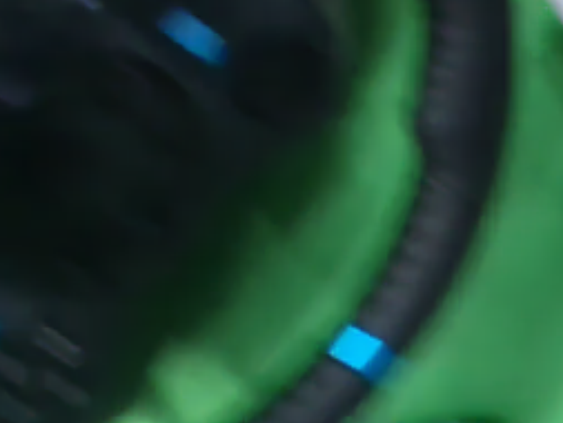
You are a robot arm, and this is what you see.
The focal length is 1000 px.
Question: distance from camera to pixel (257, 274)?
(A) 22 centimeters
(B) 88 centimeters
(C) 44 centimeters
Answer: (C)

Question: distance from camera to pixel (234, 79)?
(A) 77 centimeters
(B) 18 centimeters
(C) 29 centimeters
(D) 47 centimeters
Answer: (C)

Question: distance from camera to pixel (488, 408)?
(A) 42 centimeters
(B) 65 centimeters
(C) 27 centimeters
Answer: (A)

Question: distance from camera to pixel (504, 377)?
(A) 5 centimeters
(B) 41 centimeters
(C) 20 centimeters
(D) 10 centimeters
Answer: (B)

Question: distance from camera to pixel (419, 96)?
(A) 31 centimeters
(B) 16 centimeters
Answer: (A)

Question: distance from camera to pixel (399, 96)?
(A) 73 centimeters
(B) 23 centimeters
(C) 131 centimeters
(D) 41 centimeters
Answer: (D)

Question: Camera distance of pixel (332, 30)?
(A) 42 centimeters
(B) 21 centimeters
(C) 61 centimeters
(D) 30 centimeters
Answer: (D)

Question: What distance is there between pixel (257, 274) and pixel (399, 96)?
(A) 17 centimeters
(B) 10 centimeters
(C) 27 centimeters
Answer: (B)

